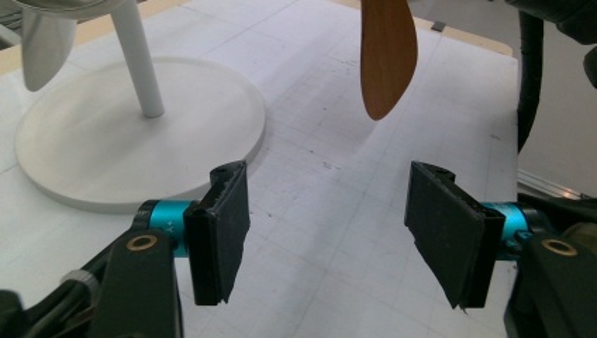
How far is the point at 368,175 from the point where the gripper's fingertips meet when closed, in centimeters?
16.6

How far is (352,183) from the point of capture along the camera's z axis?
0.26 metres

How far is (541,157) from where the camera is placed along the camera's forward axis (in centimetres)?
124.3

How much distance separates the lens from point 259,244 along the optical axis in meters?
0.22

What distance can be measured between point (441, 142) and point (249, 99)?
20.1 cm

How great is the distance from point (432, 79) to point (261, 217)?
12.03 inches

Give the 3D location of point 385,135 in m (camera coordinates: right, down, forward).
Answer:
(0.088, -0.033, 0.311)

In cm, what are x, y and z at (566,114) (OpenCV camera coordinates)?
(99.7, -20.1, 112.8)

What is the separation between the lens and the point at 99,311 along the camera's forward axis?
4.9 cm

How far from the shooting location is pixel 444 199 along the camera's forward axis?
8.4 centimetres

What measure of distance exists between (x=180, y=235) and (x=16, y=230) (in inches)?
8.16

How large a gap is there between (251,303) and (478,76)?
0.41 meters

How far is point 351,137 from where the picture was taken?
0.30 metres

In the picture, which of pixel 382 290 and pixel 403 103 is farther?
pixel 403 103

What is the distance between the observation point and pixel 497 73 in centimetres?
43.0

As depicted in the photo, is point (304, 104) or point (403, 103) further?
point (403, 103)

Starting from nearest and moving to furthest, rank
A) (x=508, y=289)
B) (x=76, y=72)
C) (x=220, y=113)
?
(x=508, y=289), (x=220, y=113), (x=76, y=72)

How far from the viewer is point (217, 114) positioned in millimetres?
291

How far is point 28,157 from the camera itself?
235mm

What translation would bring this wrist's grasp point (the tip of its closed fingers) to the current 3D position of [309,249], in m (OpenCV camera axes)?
(-0.002, 0.050, 0.104)

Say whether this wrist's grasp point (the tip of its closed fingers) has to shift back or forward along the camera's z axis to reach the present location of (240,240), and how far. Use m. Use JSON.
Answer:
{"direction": "back", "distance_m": 0.022}

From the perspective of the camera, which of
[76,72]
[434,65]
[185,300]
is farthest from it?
[434,65]

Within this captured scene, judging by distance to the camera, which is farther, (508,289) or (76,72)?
(76,72)

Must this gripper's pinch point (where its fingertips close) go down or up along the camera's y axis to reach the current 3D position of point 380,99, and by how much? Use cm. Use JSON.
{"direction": "up", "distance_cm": 6.3}

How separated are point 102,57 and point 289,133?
0.817 ft

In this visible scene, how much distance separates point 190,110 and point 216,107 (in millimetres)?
24

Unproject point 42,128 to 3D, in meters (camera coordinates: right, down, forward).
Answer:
(-0.216, -0.034, 0.256)
